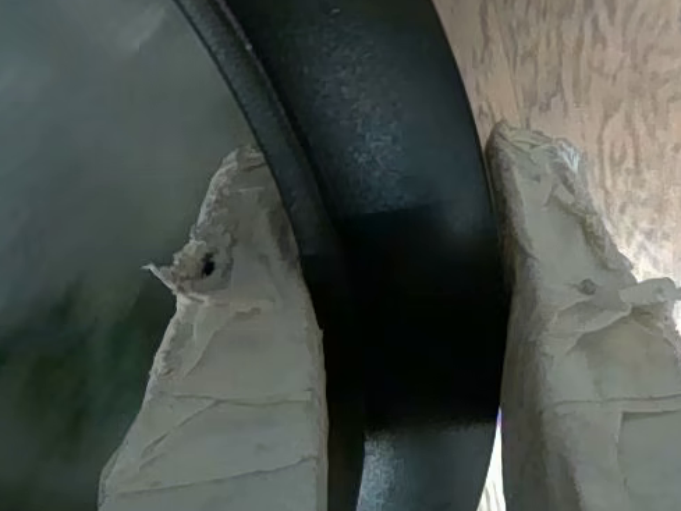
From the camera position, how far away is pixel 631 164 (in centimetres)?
49.5

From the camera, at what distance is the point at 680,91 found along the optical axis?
0.476 metres

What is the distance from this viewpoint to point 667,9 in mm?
458

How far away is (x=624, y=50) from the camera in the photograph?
1.538 ft

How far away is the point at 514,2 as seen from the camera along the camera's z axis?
0.463 metres
